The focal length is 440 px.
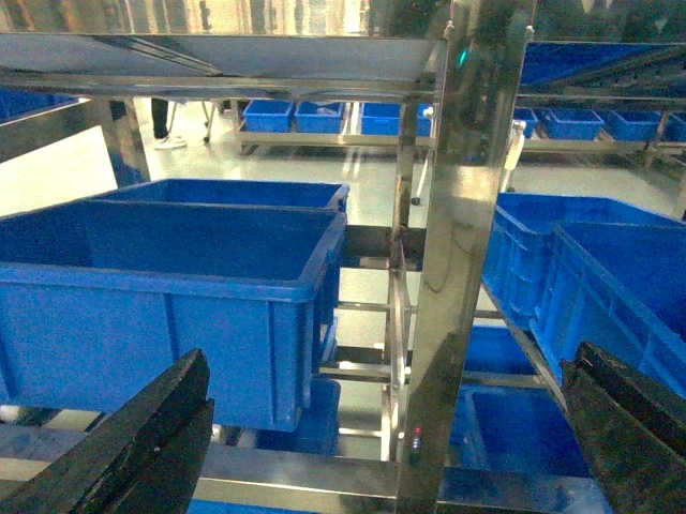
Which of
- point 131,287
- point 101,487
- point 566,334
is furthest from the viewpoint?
point 566,334

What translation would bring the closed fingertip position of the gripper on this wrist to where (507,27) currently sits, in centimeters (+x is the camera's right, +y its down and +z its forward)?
(6.3, -13.5, 10.1)

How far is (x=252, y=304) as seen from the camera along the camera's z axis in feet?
1.308

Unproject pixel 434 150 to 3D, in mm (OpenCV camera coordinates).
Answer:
(46, -66, 244)

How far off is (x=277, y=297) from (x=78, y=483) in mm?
321

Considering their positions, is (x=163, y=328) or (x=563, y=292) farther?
(x=563, y=292)

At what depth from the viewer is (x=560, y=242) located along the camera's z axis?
1.874 ft

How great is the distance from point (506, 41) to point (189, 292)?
0.319 metres

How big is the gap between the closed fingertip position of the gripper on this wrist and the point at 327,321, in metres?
0.527

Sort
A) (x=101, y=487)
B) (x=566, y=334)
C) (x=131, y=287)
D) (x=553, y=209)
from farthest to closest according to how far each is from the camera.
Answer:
(x=553, y=209)
(x=566, y=334)
(x=131, y=287)
(x=101, y=487)

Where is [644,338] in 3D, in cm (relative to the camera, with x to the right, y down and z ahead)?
(24.6, 6.1, 36.5)

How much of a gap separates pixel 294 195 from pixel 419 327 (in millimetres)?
800

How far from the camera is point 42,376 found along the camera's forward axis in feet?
1.514

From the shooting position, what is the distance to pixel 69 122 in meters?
0.923

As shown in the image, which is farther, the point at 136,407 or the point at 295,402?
the point at 295,402

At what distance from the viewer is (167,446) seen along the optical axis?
83 mm

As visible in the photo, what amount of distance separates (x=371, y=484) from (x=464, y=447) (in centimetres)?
51.8

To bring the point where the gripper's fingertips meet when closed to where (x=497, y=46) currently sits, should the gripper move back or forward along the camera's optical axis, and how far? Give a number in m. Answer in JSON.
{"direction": "forward", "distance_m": 0.105}

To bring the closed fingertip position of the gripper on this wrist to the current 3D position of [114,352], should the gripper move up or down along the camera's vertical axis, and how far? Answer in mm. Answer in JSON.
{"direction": "down", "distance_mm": 64}

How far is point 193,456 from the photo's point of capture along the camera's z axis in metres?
0.093

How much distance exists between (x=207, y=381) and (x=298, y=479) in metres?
0.353

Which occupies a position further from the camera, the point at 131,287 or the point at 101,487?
the point at 131,287

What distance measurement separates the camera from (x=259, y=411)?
1.453 feet

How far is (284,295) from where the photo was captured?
1.261ft

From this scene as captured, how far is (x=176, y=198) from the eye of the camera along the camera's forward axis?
106.8cm

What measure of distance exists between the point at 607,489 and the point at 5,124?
1008mm

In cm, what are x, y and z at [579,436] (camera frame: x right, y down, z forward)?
(5.1, 3.9, 9.8)
